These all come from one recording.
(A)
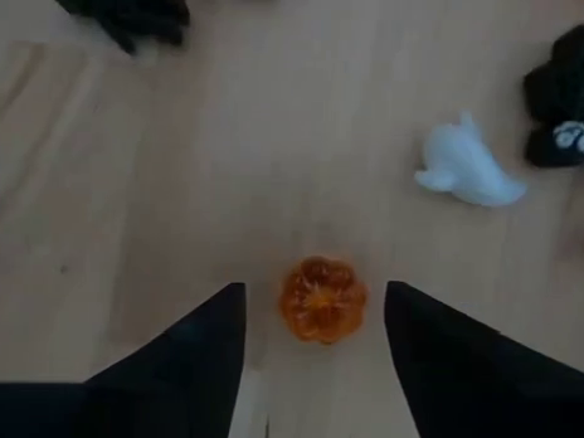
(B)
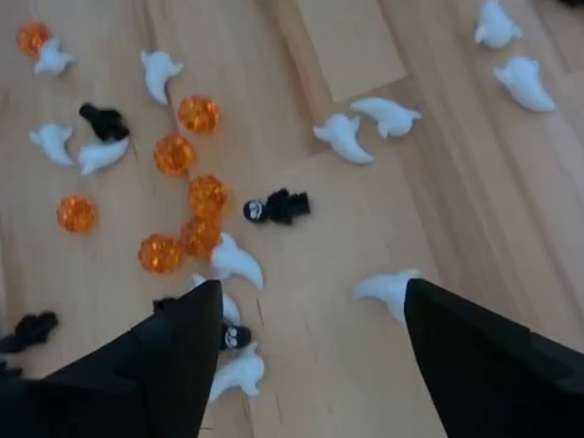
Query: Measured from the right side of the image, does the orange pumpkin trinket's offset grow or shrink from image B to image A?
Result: Shrink
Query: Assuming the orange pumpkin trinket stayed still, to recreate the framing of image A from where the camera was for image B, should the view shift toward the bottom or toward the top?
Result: Toward the top
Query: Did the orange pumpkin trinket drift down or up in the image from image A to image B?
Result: Up
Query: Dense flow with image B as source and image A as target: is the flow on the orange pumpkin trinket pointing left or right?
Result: Right
